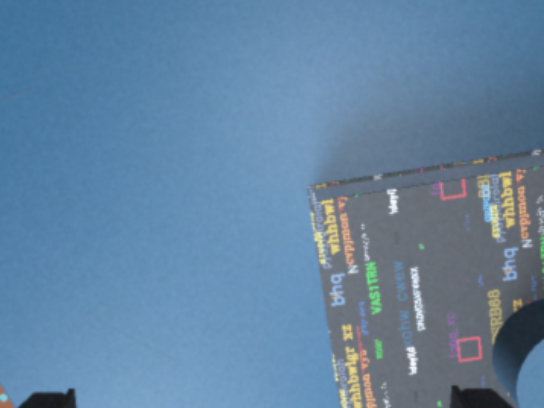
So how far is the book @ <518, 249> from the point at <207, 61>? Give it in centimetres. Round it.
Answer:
It comes to 13 centimeters.
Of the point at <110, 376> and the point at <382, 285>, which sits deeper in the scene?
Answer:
The point at <110, 376>.
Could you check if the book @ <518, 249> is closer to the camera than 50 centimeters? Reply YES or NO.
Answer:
YES.
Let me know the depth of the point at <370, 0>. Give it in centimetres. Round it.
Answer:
Close to 23 centimeters.
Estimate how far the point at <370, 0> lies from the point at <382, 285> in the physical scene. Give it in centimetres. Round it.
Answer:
It comes to 11 centimeters.
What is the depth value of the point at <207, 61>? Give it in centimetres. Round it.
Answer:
The point at <207, 61> sits about 24 centimeters away.
